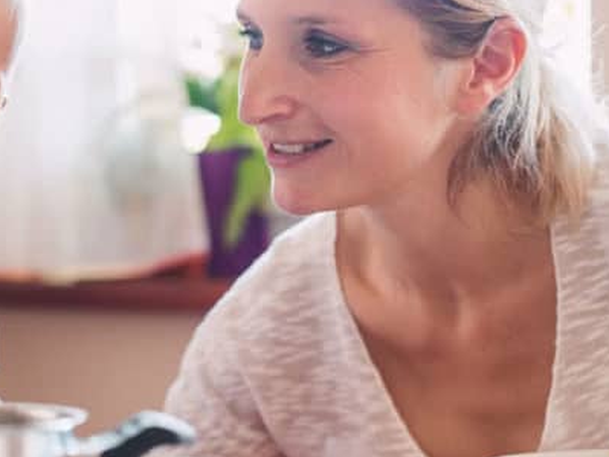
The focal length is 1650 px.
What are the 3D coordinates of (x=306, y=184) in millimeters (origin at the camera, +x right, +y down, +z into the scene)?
(1, -39, 1451)

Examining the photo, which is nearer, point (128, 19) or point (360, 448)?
point (360, 448)

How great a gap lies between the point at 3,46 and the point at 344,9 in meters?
0.39

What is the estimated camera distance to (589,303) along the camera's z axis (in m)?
1.52

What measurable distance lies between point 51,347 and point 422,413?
1.35 metres

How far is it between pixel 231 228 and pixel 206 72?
289mm

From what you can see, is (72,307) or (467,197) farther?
(72,307)

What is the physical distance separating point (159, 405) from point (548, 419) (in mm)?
1262

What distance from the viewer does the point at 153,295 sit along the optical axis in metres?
2.61

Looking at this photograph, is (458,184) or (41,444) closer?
(41,444)

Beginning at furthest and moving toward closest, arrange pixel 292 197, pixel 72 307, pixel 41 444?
pixel 72 307 → pixel 292 197 → pixel 41 444

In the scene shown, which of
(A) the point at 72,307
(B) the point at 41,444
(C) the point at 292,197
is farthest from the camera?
(A) the point at 72,307

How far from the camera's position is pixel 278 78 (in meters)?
1.45

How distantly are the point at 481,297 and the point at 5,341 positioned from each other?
1.45 meters

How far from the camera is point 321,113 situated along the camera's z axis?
4.73 feet

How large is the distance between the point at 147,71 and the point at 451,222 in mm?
1245

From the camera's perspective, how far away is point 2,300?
280 cm

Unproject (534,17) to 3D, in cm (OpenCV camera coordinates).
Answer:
(22, -20, 160)

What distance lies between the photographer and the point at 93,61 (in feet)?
8.93

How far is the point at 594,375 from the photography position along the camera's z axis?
1.50 m

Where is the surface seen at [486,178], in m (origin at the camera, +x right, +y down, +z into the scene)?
(0.17, -0.05, 1.58)

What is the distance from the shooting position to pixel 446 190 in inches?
62.2

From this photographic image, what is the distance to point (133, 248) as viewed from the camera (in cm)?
270
